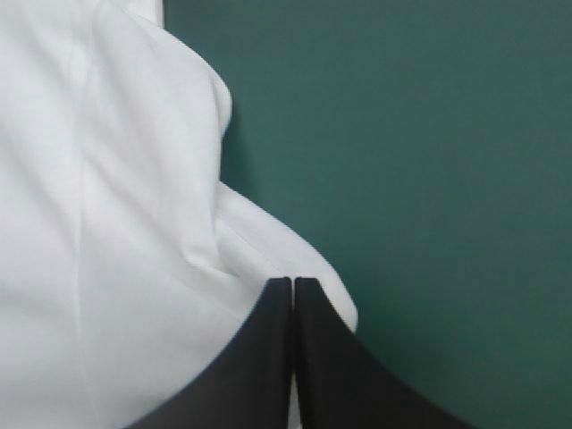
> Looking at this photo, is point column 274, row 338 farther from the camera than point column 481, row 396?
nope
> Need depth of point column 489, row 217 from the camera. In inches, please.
It's about 7.8 inches away.
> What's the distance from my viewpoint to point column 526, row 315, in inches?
Roughly 7.5 inches.
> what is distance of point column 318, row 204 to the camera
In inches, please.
Depth: 8.2 inches.
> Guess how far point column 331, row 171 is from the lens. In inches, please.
Looks like 8.3 inches.
